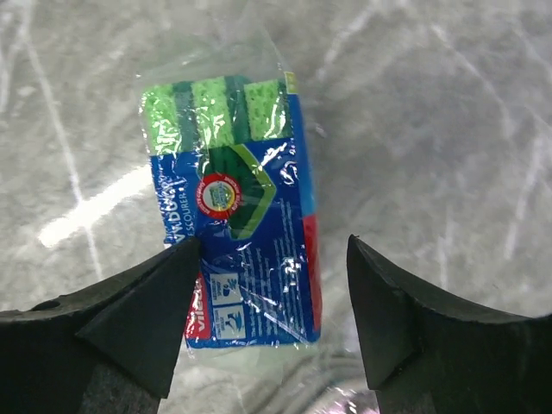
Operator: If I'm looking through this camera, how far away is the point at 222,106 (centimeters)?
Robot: 13.6 centimeters
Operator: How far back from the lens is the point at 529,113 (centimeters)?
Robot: 21.0 centimeters
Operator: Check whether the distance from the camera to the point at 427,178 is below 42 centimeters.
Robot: yes
